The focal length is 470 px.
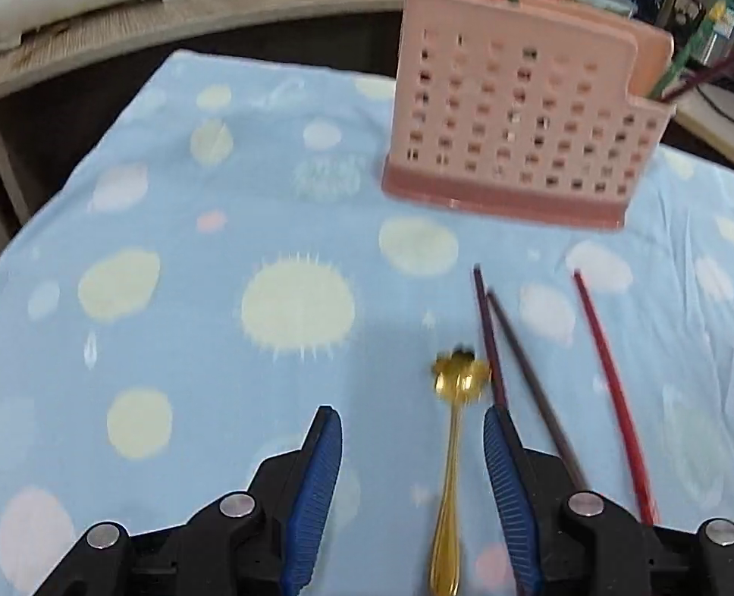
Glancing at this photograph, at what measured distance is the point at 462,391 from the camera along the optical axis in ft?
0.698

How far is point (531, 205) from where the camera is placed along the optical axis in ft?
1.000

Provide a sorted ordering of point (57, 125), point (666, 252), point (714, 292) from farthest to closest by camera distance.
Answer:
point (57, 125), point (666, 252), point (714, 292)

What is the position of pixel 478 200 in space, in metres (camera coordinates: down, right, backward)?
(-0.067, 0.076, -0.308)

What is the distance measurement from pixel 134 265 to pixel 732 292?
0.414 m

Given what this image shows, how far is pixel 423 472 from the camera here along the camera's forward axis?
189 millimetres

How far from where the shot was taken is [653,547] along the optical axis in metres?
0.064

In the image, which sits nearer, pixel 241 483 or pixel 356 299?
pixel 241 483

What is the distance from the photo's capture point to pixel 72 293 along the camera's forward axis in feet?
0.774

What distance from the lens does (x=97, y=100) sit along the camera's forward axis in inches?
17.73

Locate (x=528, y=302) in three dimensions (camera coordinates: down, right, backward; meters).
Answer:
(0.003, 0.092, -0.256)

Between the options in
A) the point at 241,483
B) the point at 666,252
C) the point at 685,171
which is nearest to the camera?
the point at 241,483

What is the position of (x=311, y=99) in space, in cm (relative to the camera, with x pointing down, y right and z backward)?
(-17.4, -5.2, -38.4)

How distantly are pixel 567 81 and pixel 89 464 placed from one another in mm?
320

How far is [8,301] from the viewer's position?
0.228 m

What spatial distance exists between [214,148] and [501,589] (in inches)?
13.34

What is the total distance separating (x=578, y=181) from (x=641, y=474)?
7.80 inches

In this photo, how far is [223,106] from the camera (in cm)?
37.1

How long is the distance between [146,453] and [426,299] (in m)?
0.164

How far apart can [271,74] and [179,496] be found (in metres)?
0.379

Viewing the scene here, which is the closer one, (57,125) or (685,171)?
(685,171)

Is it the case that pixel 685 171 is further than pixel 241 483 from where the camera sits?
Yes

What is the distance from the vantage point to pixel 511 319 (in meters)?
0.247
